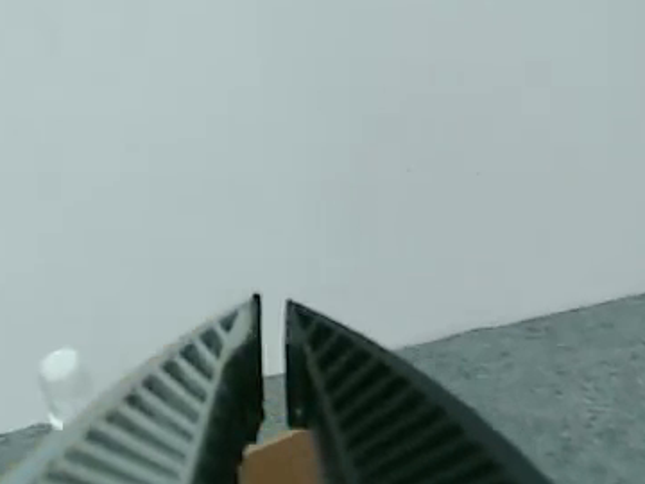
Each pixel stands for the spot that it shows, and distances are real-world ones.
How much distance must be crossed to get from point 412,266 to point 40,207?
10.49 inches

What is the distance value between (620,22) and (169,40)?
0.322m

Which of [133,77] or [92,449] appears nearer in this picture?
[92,449]

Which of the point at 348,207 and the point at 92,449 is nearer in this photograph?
the point at 92,449

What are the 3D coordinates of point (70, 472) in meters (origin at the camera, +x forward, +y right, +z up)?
(0.090, -0.027, -0.025)

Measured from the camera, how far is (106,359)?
0.568m

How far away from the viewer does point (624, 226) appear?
2.196 ft

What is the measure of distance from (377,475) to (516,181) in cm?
53.8

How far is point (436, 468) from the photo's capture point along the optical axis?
0.090m

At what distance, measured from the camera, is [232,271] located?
22.20 inches

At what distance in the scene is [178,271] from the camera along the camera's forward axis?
0.551 metres

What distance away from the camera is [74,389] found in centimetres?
33.9

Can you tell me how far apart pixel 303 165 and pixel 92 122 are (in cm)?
13.9

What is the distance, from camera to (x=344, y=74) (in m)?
0.527

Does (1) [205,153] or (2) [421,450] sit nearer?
(2) [421,450]

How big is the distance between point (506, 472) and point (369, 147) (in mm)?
476

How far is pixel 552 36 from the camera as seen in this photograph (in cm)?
56.0

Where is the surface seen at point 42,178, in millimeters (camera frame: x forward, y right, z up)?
(503, -173, 40)

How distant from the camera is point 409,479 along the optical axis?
0.089 meters

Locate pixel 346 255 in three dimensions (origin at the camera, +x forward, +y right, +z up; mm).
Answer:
(587, 18, -10)

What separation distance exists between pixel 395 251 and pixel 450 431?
0.507 metres
